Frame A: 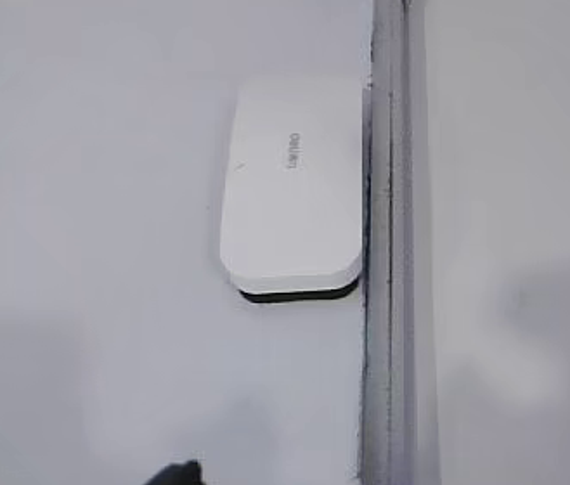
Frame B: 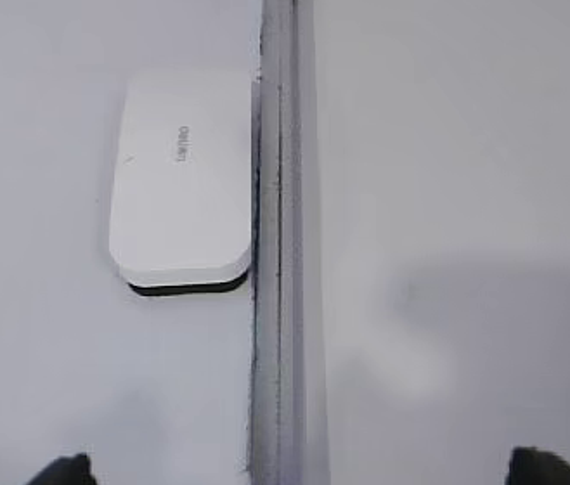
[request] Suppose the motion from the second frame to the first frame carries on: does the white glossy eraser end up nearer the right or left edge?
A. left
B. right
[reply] B. right
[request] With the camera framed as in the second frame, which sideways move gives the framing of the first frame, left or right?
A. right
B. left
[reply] B. left
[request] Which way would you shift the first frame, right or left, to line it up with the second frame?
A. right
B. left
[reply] B. left
